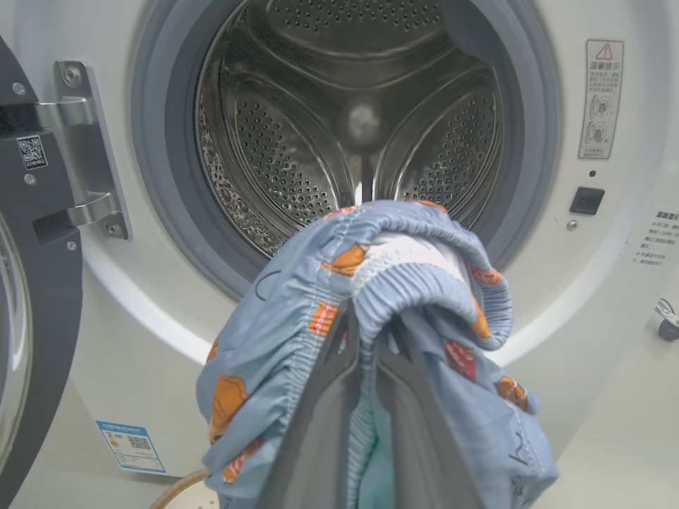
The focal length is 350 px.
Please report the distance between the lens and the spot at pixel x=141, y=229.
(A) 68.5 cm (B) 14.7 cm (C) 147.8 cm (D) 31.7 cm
(D)
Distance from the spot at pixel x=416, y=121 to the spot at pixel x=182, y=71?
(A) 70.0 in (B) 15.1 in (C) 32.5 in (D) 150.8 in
(B)
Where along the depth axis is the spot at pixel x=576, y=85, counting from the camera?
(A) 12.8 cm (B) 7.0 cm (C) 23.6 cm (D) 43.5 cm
(C)
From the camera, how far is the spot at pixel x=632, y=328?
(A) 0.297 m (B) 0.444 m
(A)
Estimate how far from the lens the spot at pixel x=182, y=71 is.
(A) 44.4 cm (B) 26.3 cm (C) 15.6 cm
(B)
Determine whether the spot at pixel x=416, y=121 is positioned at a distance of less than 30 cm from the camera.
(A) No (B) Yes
(A)
